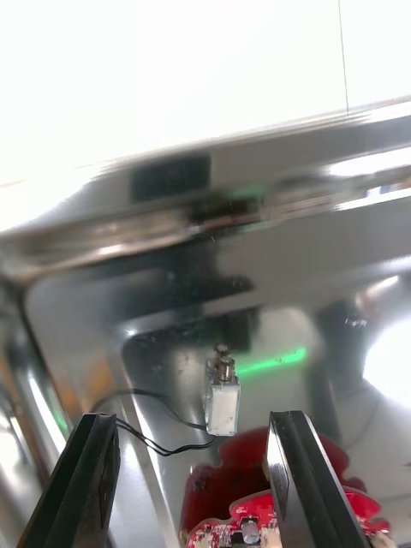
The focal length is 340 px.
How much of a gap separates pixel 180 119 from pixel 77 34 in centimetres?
4.0

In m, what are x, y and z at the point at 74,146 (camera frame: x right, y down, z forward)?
(-0.040, -0.039, 0.111)

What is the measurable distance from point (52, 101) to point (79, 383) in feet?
0.332

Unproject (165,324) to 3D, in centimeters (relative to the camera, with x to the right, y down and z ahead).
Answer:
(-1.2, 2.2, 12.7)

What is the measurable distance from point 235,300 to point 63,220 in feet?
0.222

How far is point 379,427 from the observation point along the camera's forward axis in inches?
5.78

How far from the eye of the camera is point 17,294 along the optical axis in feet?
0.387

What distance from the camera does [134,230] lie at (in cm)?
11.8

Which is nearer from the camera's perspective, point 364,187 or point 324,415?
point 364,187

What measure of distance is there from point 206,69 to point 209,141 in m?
0.022

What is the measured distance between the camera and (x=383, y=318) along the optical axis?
0.133m

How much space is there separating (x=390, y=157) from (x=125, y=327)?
11.4cm

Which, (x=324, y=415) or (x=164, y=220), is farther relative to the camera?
(x=324, y=415)

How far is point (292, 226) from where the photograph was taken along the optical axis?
12.1cm

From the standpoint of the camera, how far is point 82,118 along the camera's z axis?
10.9 cm

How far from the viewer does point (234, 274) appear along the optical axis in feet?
0.407

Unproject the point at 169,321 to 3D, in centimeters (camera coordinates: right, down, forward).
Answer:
(-1.1, 2.1, 12.7)

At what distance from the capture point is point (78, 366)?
0.422ft

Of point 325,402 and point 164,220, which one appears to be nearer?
point 164,220

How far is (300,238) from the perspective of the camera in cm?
12.3
